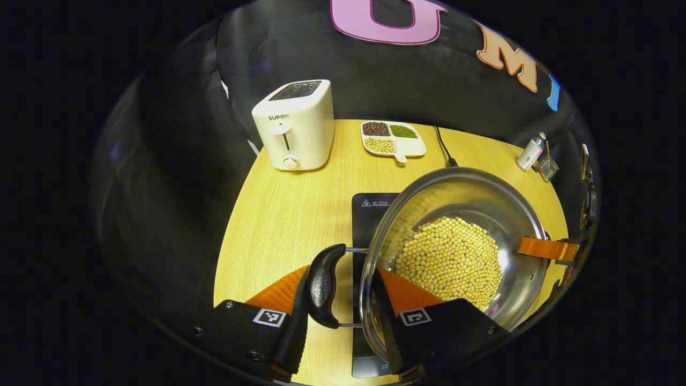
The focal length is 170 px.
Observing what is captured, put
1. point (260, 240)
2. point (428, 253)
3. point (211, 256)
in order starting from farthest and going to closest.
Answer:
point (211, 256) → point (260, 240) → point (428, 253)

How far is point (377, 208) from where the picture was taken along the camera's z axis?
0.232m

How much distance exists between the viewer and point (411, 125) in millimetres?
458

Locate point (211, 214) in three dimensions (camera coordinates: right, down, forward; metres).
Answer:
(-0.427, 0.071, 0.434)

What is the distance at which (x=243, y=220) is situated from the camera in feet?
0.854

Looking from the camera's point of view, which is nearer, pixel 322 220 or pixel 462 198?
pixel 462 198

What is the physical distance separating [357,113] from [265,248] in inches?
17.89

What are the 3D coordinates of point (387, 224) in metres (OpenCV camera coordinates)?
(0.037, 0.028, 0.140)

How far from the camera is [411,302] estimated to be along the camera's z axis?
0.077m

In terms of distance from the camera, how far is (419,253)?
186 mm

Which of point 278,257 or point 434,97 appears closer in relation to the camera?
point 278,257

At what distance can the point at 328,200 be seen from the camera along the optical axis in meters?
0.296

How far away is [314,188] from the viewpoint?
1.023 feet

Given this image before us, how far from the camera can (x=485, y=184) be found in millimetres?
174

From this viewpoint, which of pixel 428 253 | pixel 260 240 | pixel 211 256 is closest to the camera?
pixel 428 253

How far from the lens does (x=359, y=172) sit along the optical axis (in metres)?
0.341

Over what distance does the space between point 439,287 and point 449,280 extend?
0.061 ft

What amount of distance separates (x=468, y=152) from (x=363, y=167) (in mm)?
340

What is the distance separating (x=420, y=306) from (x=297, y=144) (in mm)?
293

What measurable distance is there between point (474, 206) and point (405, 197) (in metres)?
0.144

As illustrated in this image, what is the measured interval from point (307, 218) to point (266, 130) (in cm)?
18.1

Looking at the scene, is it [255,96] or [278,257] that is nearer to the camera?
[278,257]

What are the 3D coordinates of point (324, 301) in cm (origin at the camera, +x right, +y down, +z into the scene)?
(-1.3, 8.7, 10.3)
